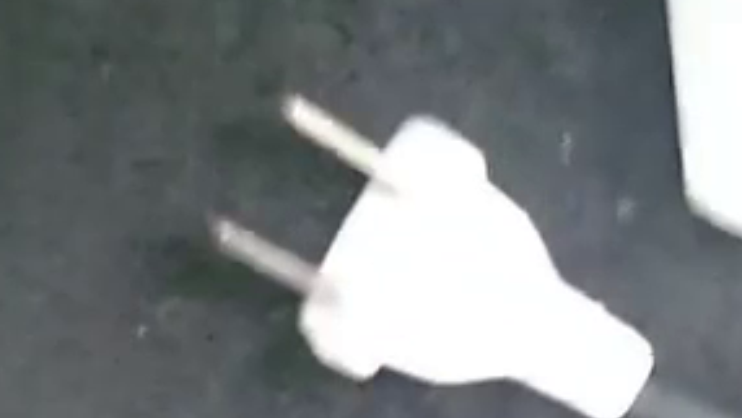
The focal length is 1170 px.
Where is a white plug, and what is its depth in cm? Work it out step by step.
Location: (437, 289)
Endpoints: (334, 367), (515, 203)
Size in the image = √((515 − 334)² + (367 − 203)²) = 244 px
True size ≈ 2.6 cm
Depth = focal length × true size ÷ size in the image = 1170 × 2.6 ÷ 244 = 12.5 cm
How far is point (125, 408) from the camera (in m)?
0.119
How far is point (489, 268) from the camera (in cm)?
12.4
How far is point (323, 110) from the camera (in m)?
0.115
